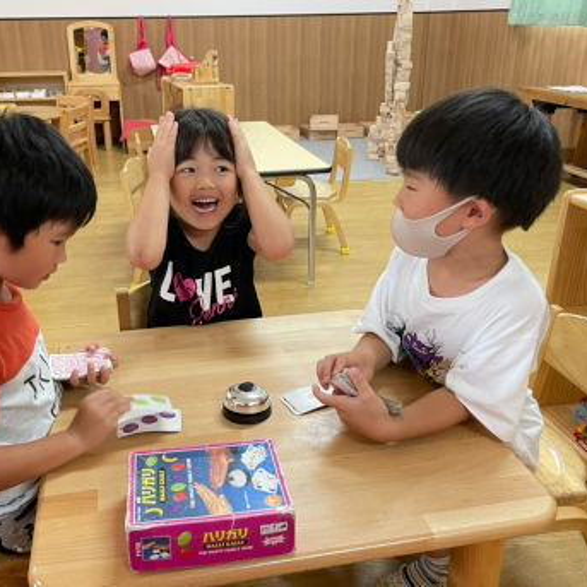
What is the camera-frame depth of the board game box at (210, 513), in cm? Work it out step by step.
Edges: (125, 513), (294, 513)
Physical size parallel to the image plane ≈ 19.9 cm
Apparent size = 294 - 125 = 169 px
Focal length ≈ 620 px
Distance = focal length · physical size / apparent size = 620 · 19.9 / 169 = 73.0 cm
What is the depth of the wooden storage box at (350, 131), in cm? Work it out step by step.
Edges: (337, 129), (366, 129)
Physical size parallel to the image plane ≈ 34.4 cm
Apparent size = 366 - 337 = 29 px
Distance = focal length · physical size / apparent size = 620 · 34.4 / 29 = 735.4 cm
